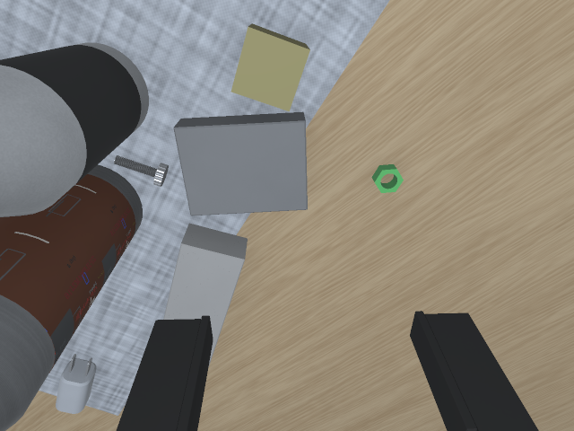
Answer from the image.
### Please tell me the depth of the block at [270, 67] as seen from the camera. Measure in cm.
The distance between the camera and the block at [270, 67] comes out to 18.6 cm.

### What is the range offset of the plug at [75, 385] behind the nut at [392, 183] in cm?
The distance from the camera to the plug at [75, 385] exceeds that to the nut at [392, 183] by 5.8 cm.

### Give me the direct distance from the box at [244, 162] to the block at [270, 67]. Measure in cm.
The real-world distance between the box at [244, 162] and the block at [270, 67] is approximately 5.7 cm.

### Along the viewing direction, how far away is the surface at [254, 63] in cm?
The camera sees the surface at [254, 63] at a depth of 18.4 cm.

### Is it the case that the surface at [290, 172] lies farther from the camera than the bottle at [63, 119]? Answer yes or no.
Yes.

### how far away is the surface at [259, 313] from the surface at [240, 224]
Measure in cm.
The 3D distance between the surface at [240, 224] and the surface at [259, 313] comes to 8.4 cm.

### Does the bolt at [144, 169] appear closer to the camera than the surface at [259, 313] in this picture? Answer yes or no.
Yes.

